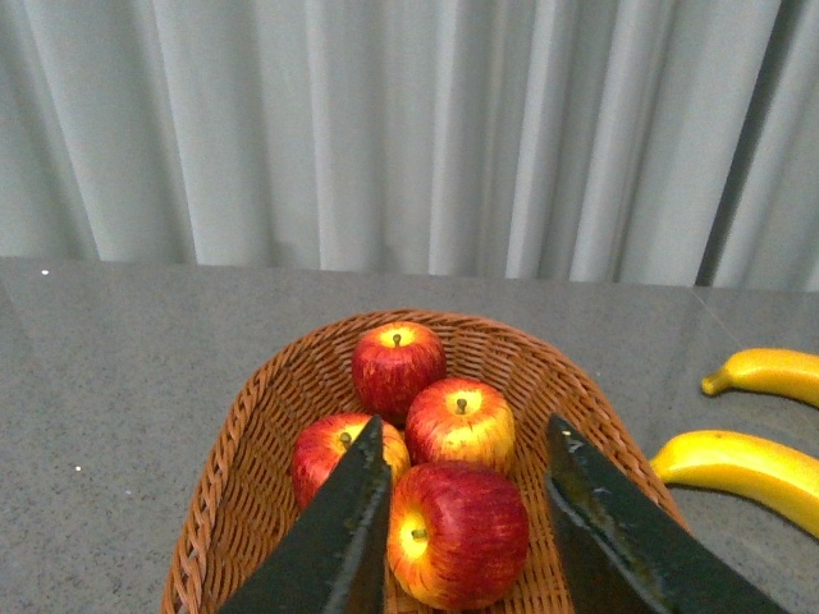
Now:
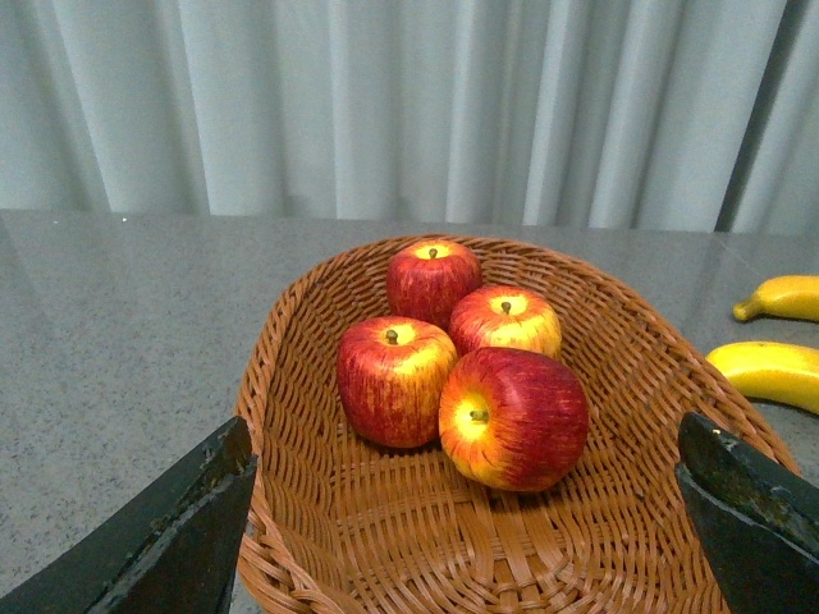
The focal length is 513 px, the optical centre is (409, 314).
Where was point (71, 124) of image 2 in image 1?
[62, 175]
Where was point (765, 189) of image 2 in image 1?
[745, 246]
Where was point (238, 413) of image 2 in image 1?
[186, 532]
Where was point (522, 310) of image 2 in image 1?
[477, 408]
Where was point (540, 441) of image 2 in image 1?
[474, 570]
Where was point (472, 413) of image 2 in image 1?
[414, 532]
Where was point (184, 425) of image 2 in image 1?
[148, 513]
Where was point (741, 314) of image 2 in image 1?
[709, 388]
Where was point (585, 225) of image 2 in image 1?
[566, 279]
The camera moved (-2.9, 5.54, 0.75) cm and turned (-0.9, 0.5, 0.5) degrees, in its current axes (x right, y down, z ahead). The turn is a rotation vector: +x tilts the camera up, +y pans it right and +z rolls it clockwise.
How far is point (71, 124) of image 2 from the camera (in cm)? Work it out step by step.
Same point in image 1: (62, 175)
Lens distortion: small
Corrected for the turn = (62, 175) rotated by (0.9, -0.5, -0.5) degrees = (53, 169)
Shift in y = 169 - 124 = 45 px
Pixels from centre = 169 - 314 = -145 px
Depth = (focal length * move down - pixels from centre * move ahead) / shift = (513 * 5.54 - (-145) * 0.75) / 45 = (2842.02 - (-108.75)) / 45 = 2950.77 / 45 = 65.6 cm
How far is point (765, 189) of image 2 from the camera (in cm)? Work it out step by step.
Same point in image 1: (745, 246)
Lens distortion: small
Corrected for the turn = (745, 246) rotated by (0.9, -0.5, -0.5) degrees = (739, 235)
Shift in y = 235 - 189 = 46 px
Pixels from centre = 235 - 314 = -79 px
Depth = (focal length * move down - pixels from centre * move ahead) / shift = (513 * 5.54 - (-79) * 0.75) / 46 = (2842.02 - (-59.25)) / 46 = 2901.27 / 46 = 63.1 cm
